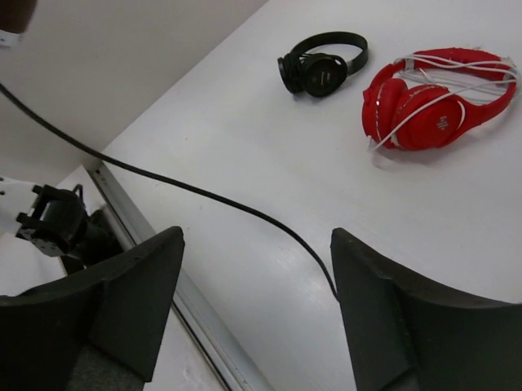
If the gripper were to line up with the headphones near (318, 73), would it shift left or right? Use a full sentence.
With respect to the fingers, the headphones near (318, 73) is located on the right.

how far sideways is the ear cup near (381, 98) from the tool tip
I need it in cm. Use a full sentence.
Measured sideways from the fingers, the position of the ear cup near (381, 98) is 14.6 centimetres right.

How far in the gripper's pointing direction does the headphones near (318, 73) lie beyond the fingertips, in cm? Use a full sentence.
Depth-wise, along the approach, the headphones near (318, 73) lies in front of the fingers by 40.8 centimetres.

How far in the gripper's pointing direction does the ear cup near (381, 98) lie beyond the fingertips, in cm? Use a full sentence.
The gripper's remaining advance to be level with the ear cup near (381, 98) is 27.1 centimetres.

